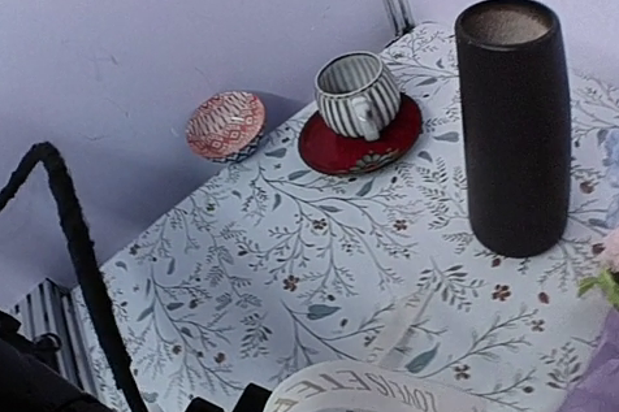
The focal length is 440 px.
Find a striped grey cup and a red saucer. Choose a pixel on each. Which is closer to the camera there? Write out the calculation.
Striped grey cup: at (354, 94), depth ≈ 46.4 cm
Red saucer: at (333, 155), depth ≈ 52.6 cm
Depths: 46.4 < 52.6
Answer: striped grey cup
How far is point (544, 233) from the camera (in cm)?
32.0
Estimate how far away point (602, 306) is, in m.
0.288
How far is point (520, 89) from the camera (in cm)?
23.1
